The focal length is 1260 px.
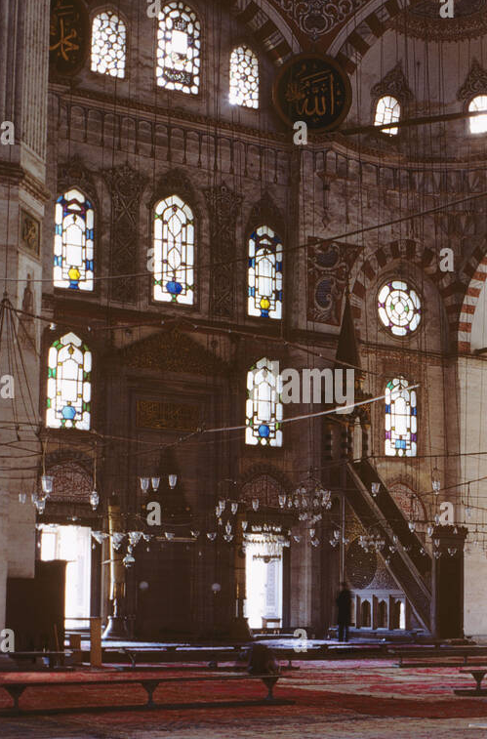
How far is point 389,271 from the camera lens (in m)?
24.9

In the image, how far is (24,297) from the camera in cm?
1401

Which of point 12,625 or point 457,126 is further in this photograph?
point 457,126

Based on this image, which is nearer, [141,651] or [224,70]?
[141,651]

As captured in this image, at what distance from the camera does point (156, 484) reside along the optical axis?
17.2 metres

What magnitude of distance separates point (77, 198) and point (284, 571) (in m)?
7.56

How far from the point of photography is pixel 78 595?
74.8 ft

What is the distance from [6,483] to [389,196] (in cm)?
1294

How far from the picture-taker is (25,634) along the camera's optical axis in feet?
45.9

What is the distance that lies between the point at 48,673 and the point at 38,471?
218 centimetres

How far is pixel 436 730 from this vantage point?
8.16 metres

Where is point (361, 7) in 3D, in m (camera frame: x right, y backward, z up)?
(2.21, -23.78, 6.75)

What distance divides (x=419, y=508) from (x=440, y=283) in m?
4.55

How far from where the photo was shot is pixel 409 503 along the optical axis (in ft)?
79.4

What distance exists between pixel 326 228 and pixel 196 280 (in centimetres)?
276

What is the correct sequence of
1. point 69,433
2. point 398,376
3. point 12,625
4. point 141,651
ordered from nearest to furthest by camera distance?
1. point 12,625
2. point 141,651
3. point 69,433
4. point 398,376

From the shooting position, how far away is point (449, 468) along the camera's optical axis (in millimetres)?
24413

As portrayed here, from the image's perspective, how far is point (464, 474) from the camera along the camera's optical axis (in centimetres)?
2447

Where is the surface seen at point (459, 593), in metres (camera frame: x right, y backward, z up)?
(3.54, -20.38, -3.67)

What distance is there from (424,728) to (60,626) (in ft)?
22.9

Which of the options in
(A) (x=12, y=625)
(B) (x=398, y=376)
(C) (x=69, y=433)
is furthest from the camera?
(B) (x=398, y=376)

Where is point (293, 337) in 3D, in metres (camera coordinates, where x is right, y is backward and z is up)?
(0.91, -22.92, 0.58)
